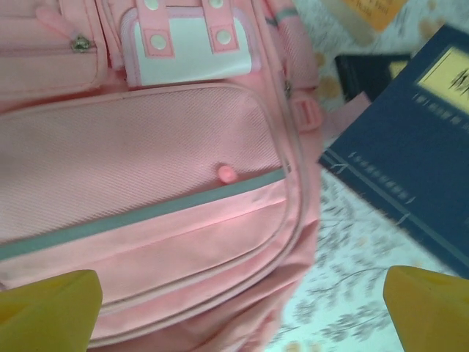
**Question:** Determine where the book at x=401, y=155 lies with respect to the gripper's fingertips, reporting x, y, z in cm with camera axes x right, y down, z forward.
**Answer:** [11.0, -4.8, 9.9]

